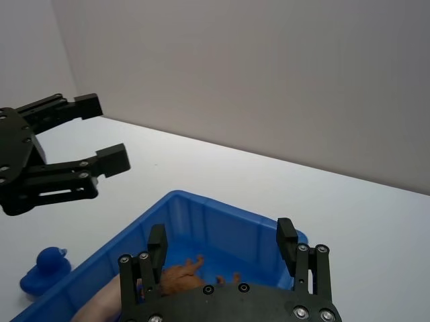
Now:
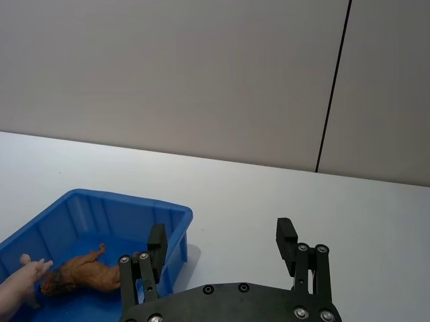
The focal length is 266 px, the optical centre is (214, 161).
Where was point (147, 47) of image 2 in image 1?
[256, 39]
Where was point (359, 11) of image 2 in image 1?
out of view
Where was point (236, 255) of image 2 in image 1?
[352, 297]
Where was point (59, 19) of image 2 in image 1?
[169, 11]
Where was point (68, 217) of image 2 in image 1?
[167, 219]
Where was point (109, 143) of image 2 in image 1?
[201, 138]
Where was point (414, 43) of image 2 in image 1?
out of view
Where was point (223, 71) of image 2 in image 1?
[344, 68]
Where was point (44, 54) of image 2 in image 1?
[151, 46]
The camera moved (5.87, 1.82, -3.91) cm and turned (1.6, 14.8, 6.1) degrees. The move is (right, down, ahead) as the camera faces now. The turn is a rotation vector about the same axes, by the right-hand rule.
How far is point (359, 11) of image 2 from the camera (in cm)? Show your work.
Match in image 1: out of view, so can't triangulate
Estimated depth ~ 39.0 cm
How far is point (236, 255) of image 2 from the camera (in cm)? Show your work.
Match in image 1: (352, 297)
Lens distortion: small
Corrected for the turn = (352, 297) rotated by (-1.6, -14.8, -6.1) degrees = (287, 282)
Disparity in x = 287 - 236 = 51 px
Pixels from centre = 287 - 214 = 73 px
Depth = (focal length * move right - pixels from centre * move ahead) / disparity = (266 * 5.87 - 73 * (-3.91)) / 51 = (1561.42 - (-285.43)) / 51 = 1846.85 / 51 = 36.2 cm
